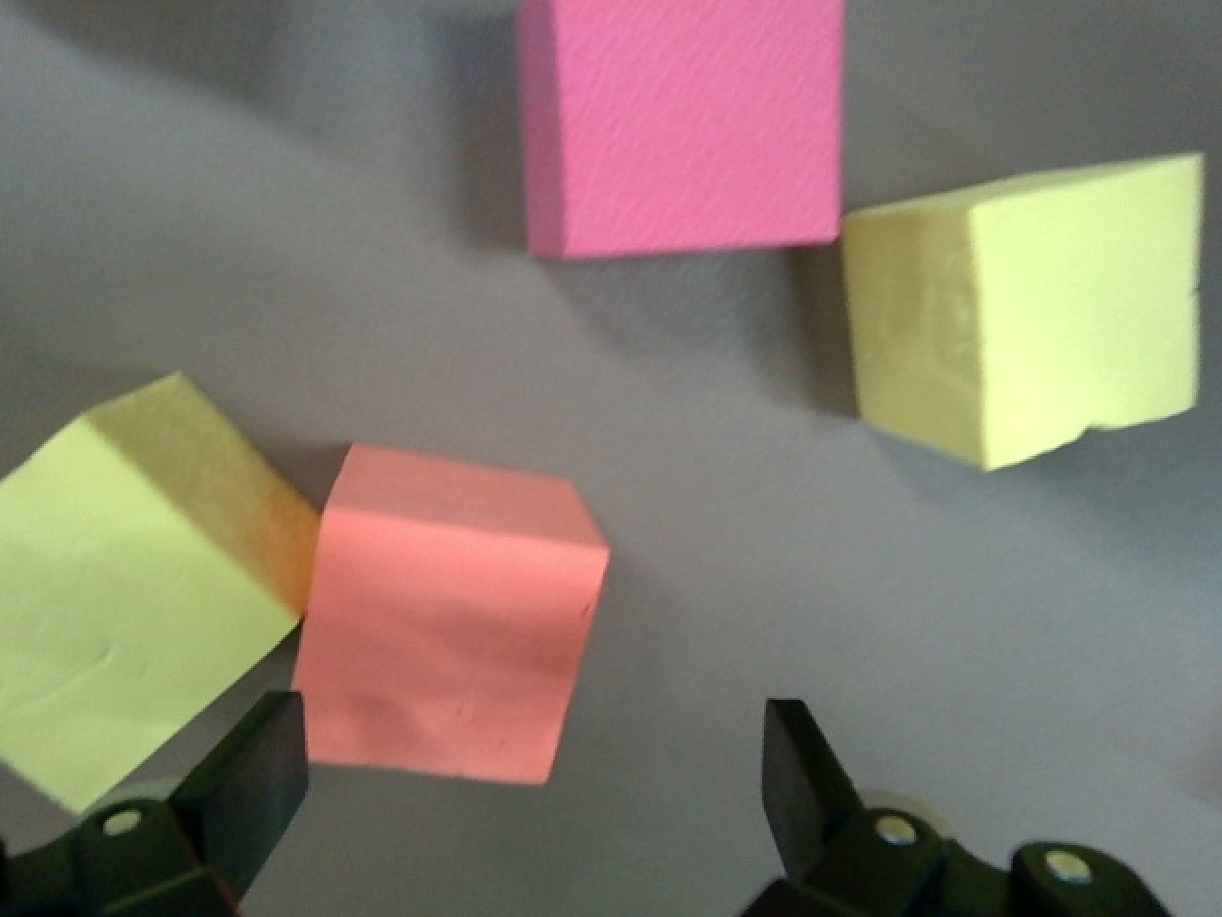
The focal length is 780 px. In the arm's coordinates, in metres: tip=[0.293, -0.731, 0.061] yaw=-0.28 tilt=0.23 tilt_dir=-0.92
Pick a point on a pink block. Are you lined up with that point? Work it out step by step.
Pink block: pixel (455, 586)
Going straight down, the gripper lands at: (529, 706)
Gap right in the picture ≈ -0.014 m
Gap up in the picture ≈ 0.031 m
Picture right, in the arm's axes = (cos(yaw), sin(yaw)) = (cos(-0.28), sin(-0.28)) = (0.961, -0.276)
Picture up, in the arm's axes = (-sin(yaw), cos(yaw)) = (0.276, 0.961)
Move = gap right * picture right + gap up * picture up = -0.014 * (0.961, -0.276) + 0.031 * (0.276, 0.961) = (-0.005, 0.034) m
New position = tip + move = (0.293, -0.731) + (-0.005, 0.034) = (0.288, -0.697) m
Distance to move = sqrt((-0.005)^2 + 0.034^2) = 0.034 m
Lined up (within 0.02 m)? 0.034 >= 0.02, so no
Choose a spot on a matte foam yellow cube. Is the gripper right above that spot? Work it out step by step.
Matte foam yellow cube: pixel (1028, 312)
Going straight down, the gripper lands at: (529, 706)
Gap right in the picture ≈ 0.118 m
Gap up in the picture ≈ 0.085 m
Picture right, in the arm's axes = (cos(yaw), sin(yaw)) = (cos(-0.28), sin(-0.28)) = (0.961, -0.276)
Picture up, in the arm's axes = (-sin(yaw), cos(yaw)) = (0.276, 0.961)
Move = gap right * picture right + gap up * picture up = 0.118 * (0.961, -0.276) + 0.085 * (0.276, 0.961) = (0.137, 0.049) m
New position = tip + move = (0.293, -0.731) + (0.137, 0.049) = (0.430, -0.682) m
Distance to move = sqrt(0.137^2 + 0.049^2) = 0.145 m
Lined up (within 0.02 m)? 0.145 >= 0.02, so no
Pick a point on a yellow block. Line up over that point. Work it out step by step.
Yellow block: pixel (129, 570)
Going straight down, the gripper lands at: (529, 706)
Gap right in the picture ≈ -0.076 m
Gap up in the picture ≈ 0.041 m
Picture right, in the arm's axes = (cos(yaw), sin(yaw)) = (cos(-0.28), sin(-0.28)) = (0.961, -0.276)
Picture up, in the arm's axes = (-sin(yaw), cos(yaw)) = (0.276, 0.961)
Move = gap right * picture right + gap up * picture up = -0.076 * (0.961, -0.276) + 0.041 * (0.276, 0.961) = (-0.062, 0.060) m
New position = tip + move = (0.293, -0.731) + (-0.062, 0.060) = (0.231, -0.671) m
Distance to move = sqrt((-0.062)^2 + 0.060^2) = 0.086 m
Lined up before the move (within 0.02 m)? 0.086 >= 0.02, so no
